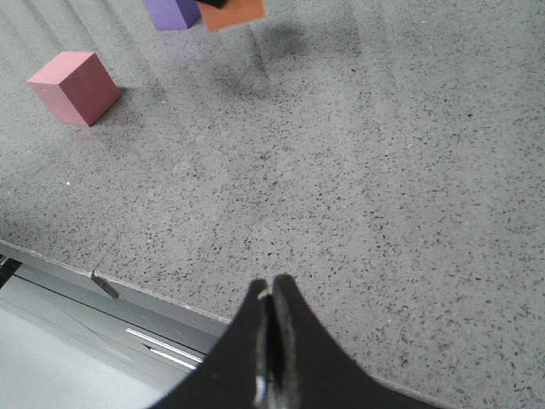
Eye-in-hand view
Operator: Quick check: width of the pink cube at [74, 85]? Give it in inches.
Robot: 3.1 in or so.
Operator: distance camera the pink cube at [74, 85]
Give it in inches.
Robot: 17.8 in.
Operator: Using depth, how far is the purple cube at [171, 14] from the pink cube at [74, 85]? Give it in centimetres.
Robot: The distance is about 20.1 cm.
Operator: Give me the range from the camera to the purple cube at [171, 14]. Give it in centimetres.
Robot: Close to 58.4 cm.
